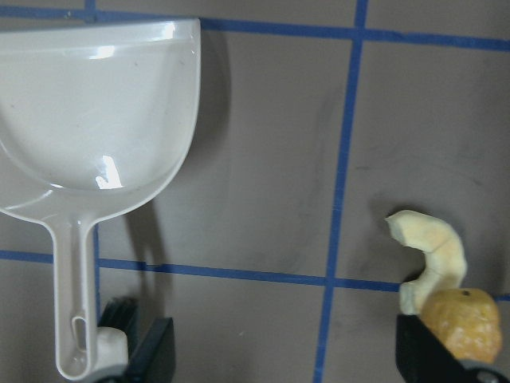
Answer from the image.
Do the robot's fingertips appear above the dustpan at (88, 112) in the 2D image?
No.
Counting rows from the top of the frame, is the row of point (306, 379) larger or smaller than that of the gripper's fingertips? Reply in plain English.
The row number is larger for point (306, 379).
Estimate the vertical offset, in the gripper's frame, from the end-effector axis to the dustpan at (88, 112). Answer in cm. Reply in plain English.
Move 11.2 centimeters up.
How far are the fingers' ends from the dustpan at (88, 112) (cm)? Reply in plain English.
roughly 28.2 centimeters
